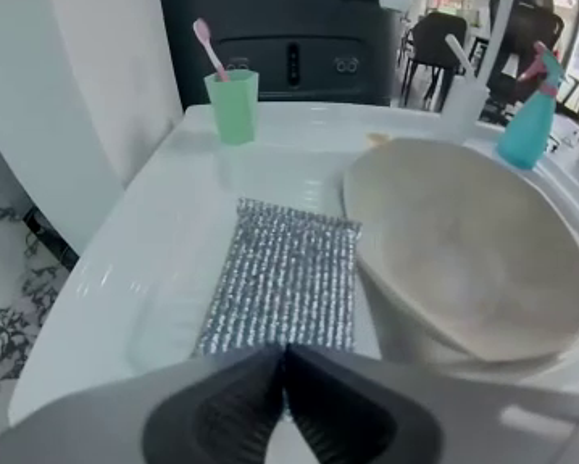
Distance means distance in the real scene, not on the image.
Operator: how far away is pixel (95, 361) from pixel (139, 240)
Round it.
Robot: 0.11 m.
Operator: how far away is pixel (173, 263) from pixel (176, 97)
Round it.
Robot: 0.36 m.
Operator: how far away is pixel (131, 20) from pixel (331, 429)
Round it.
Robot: 0.45 m.
